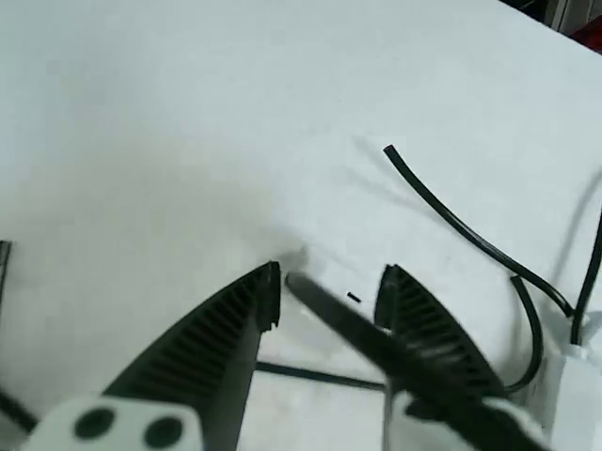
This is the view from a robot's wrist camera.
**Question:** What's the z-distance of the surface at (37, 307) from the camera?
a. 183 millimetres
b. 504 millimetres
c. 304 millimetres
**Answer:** a.

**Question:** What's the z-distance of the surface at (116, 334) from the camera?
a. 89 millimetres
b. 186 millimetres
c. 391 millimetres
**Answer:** b.

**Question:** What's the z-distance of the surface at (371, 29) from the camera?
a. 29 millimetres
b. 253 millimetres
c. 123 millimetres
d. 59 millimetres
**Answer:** b.

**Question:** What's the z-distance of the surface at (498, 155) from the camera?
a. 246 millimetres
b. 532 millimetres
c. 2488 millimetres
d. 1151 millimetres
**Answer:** a.

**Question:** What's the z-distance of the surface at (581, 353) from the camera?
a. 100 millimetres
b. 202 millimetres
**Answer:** b.

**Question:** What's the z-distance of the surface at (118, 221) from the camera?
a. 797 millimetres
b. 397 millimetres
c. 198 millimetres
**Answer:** c.

